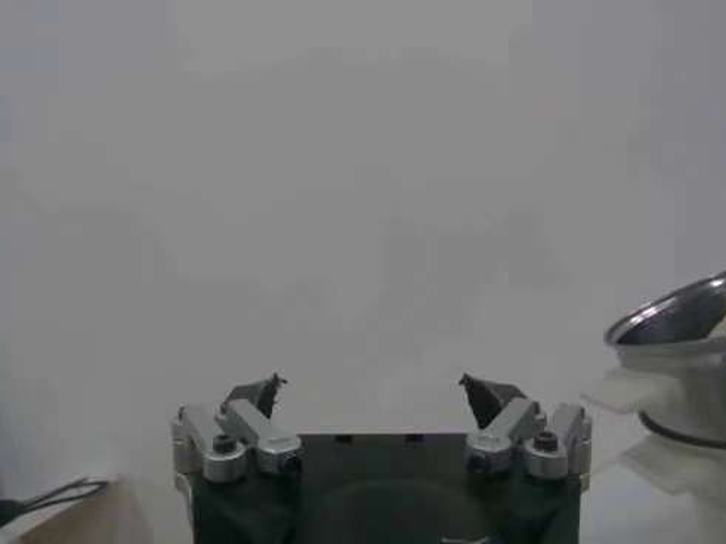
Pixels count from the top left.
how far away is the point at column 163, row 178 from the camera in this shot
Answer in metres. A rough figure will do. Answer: 0.71
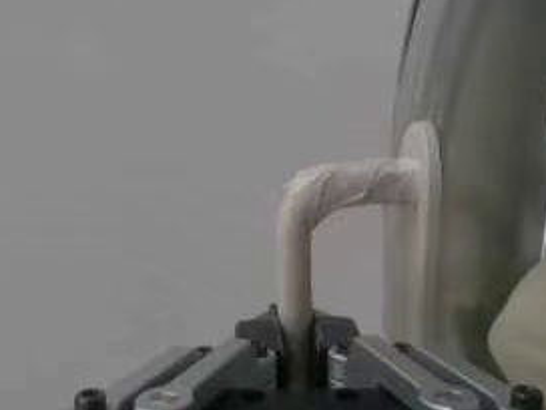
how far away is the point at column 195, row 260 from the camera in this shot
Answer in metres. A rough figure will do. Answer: 0.53
